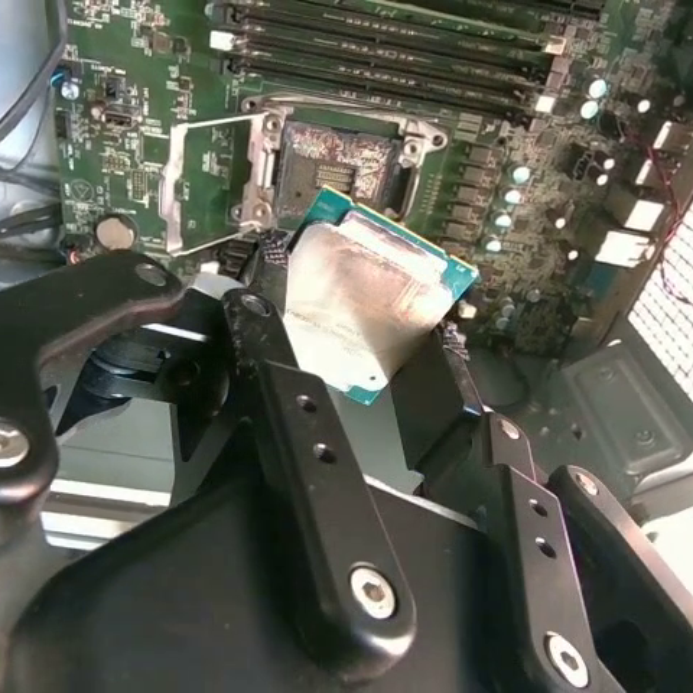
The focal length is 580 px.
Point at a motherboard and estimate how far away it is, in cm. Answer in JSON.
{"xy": [478, 121], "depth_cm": 28.0}
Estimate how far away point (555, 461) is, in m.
0.288
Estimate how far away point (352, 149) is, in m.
0.286
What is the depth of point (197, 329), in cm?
10.7
